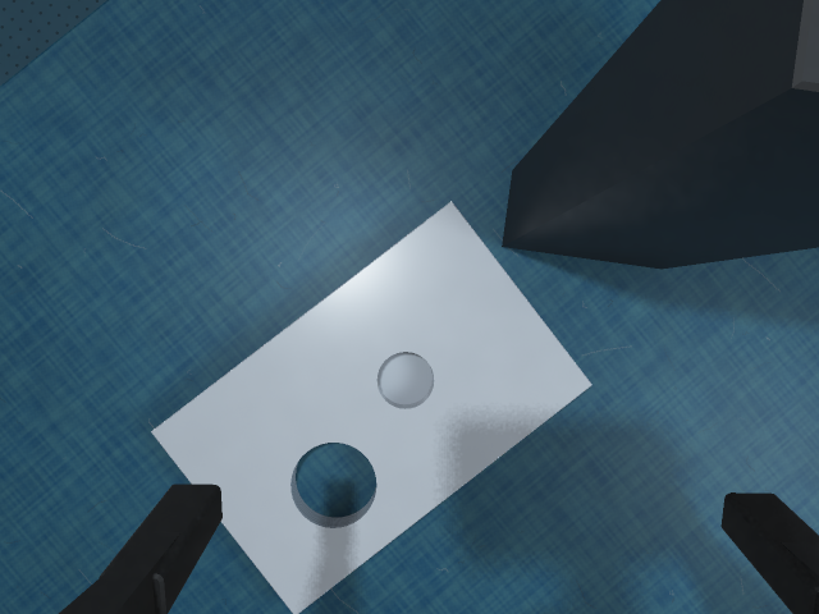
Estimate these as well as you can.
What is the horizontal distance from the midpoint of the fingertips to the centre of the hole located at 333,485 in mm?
60
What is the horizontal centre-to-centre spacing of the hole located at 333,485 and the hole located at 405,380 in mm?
59
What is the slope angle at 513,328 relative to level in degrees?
0
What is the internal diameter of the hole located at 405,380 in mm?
26
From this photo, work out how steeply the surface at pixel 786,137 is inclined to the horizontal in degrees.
90
